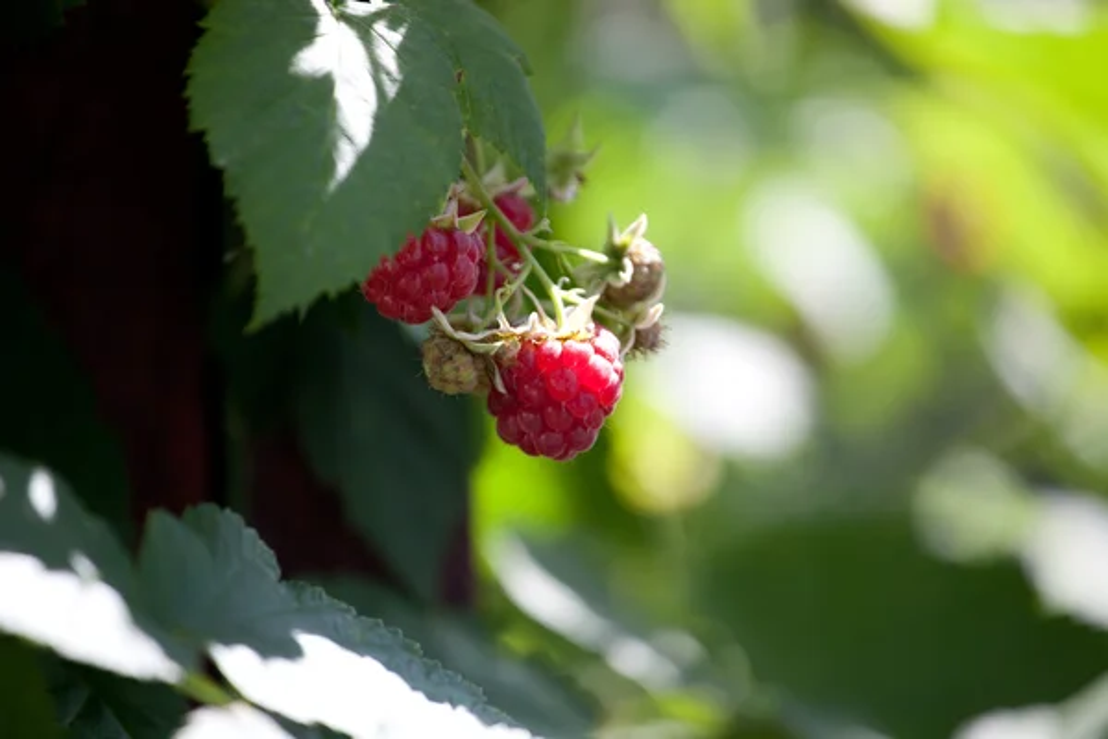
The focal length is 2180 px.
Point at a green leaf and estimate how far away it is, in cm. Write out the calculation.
Location: (388, 442)
Opposite edges: (333, 327), (436, 590)
Apparent span = √((436 - 333)² + (590 - 327)²) = 282 px
Physical span ≈ 5.1 cm
Depth = focal length × physical span / apparent span = 2180 × 5.1 / 282 = 39.4 cm
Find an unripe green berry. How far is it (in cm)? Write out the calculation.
Location: (453, 366)
Opposite edges: (423, 342), (486, 390)
Apparent span = √((486 - 423)² + (390 - 342)²) = 79 px
Physical span ≈ 1.0 cm
Depth = focal length × physical span / apparent span = 2180 × 1.0 / 79 = 27.6 cm
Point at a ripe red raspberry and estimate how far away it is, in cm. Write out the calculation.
Location: (558, 394)
Opposite edges: (503, 438), (617, 344)
Apparent span = √((617 - 503)² + (438 - 344)²) = 148 px
Physical span ≈ 2.0 cm
Depth = focal length × physical span / apparent span = 2180 × 2.0 / 148 = 29.5 cm
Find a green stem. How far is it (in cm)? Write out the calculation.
Location: (516, 239)
Opposite edges: (462, 159), (564, 324)
Apparent span = √((564 - 462)² + (324 - 159)²) = 194 px
Physical span ≈ 2.6 cm
Depth = focal length × physical span / apparent span = 2180 × 2.6 / 194 = 29.2 cm
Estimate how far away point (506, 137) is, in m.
0.276
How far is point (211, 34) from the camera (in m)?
0.266
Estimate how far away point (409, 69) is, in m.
0.267
